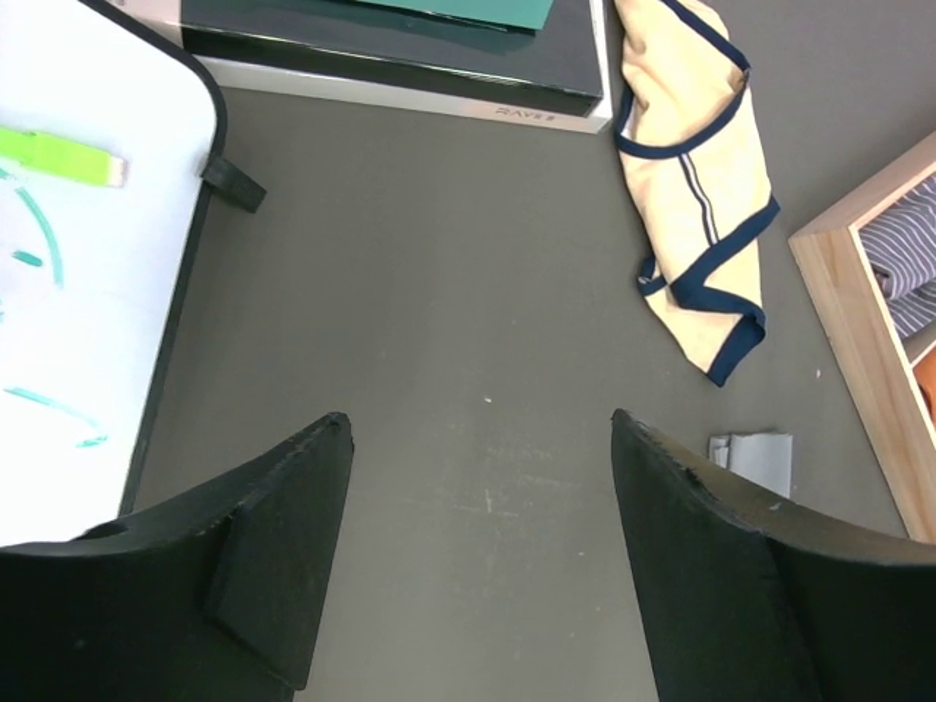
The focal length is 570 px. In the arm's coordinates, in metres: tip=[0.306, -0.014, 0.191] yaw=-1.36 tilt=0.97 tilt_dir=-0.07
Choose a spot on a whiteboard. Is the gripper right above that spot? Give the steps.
Whiteboard: pixel (82, 315)
Going straight down, the gripper lands at: (360, 400)
Error right in the image ≈ -0.120 m
Error up in the image ≈ 0.037 m
Image right, in the arm's axes = (cos(yaw), sin(yaw)) = (cos(-1.36), sin(-1.36)) = (0.209, -0.978)
Image up, in the arm's axes = (-sin(yaw), cos(yaw)) = (0.978, 0.209)
Move = error right × image right + error up × image up = -0.120 × (0.209, -0.978) + 0.037 × (0.978, 0.209) = (0.011, 0.125) m
New position = tip + move = (0.306, -0.014) + (0.011, 0.125) = (0.317, 0.111) m
Length of the move = √(0.011² + 0.125²) = 0.125 m
Lined up (within 0.02 m)? 0.125 ≥ 0.02, so no
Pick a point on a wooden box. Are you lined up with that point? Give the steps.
Wooden box: pixel (875, 361)
Going straight down, the gripper lands at: (360, 400)
Error right in the image ≈ 0.371 m
Error up in the image ≈ 0.023 m
Image right, in the arm's axes = (cos(yaw), sin(yaw)) = (cos(-1.36), sin(-1.36)) = (0.209, -0.978)
Image up, in the arm's axes = (-sin(yaw), cos(yaw)) = (0.978, 0.209)
Move = error right × image right + error up × image up = 0.371 × (0.209, -0.978) + 0.023 × (0.978, 0.209) = (0.100, -0.358) m
New position = tip + move = (0.306, -0.014) + (0.100, -0.358) = (0.406, -0.372) m
Length of the move = √(0.100² + (-0.358)²) = 0.372 m
Lined up (within 0.02 m)? 0.372 ≥ 0.02, so no
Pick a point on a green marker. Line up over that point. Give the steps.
Green marker: pixel (40, 152)
Going straight down, the gripper lands at: (360, 400)
Error right in the image ≈ -0.127 m
Error up in the image ≈ 0.092 m
Image right, in the arm's axes = (cos(yaw), sin(yaw)) = (cos(-1.36), sin(-1.36)) = (0.209, -0.978)
Image up, in the arm's axes = (-sin(yaw), cos(yaw)) = (0.978, 0.209)
Move = error right × image right + error up × image up = -0.127 × (0.209, -0.978) + 0.092 × (0.978, 0.209) = (0.063, 0.143) m
New position = tip + move = (0.306, -0.014) + (0.063, 0.143) = (0.369, 0.129) m
Length of the move = √(0.063² + 0.143²) = 0.156 m
Lined up before moving (within 0.02 m)? 0.156 ≥ 0.02, so no
